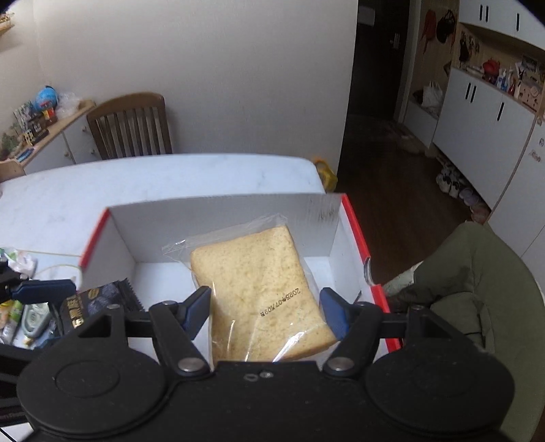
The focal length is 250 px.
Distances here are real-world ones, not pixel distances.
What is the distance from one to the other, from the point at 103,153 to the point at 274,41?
0.995m

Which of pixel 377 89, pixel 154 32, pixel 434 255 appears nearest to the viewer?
pixel 434 255

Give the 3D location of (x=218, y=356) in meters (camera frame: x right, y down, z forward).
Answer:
(-0.025, 0.064, 0.118)

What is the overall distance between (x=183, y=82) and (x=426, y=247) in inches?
62.00

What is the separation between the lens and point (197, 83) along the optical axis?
96.5 cm

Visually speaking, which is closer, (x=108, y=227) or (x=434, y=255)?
(x=108, y=227)

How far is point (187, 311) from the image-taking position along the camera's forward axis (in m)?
0.097

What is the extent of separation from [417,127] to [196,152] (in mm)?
2224

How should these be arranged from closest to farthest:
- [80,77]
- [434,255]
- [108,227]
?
[108,227] → [434,255] → [80,77]

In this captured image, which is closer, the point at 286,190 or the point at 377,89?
the point at 286,190

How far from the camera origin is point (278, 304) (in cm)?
13.3

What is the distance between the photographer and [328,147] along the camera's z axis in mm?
1232

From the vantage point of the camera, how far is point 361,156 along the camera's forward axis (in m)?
1.991

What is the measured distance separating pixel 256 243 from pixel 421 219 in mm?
1664

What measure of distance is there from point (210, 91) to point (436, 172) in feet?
6.556

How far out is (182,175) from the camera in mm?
474

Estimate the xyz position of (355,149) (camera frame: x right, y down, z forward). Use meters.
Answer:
(0.771, -0.736, 2.073)

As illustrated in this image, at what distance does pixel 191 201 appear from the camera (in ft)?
0.851

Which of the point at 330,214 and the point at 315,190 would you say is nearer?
the point at 330,214

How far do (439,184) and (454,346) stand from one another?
216.2 centimetres

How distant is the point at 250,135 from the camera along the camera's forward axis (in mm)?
1175

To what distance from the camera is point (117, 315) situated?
7.5cm

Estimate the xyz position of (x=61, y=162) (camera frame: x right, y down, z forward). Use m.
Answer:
(-0.882, -0.299, 0.784)
